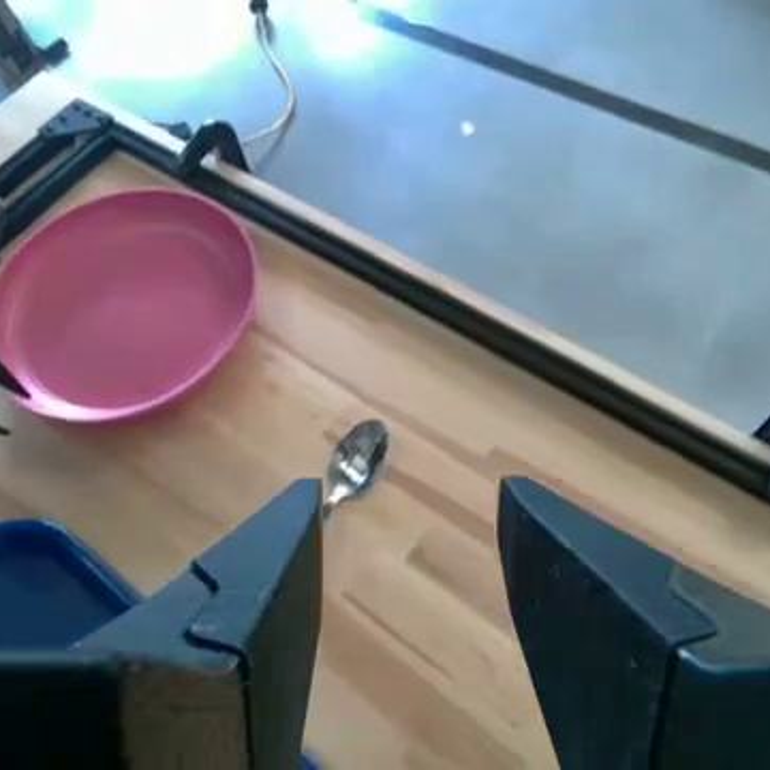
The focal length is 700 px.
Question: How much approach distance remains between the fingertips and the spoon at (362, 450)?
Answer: 0.383 metres

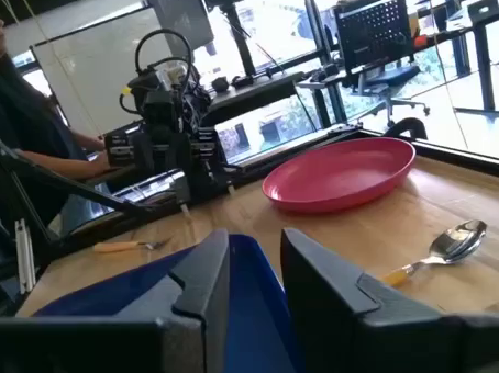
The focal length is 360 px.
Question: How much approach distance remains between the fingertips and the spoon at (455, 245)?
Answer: 0.211 metres

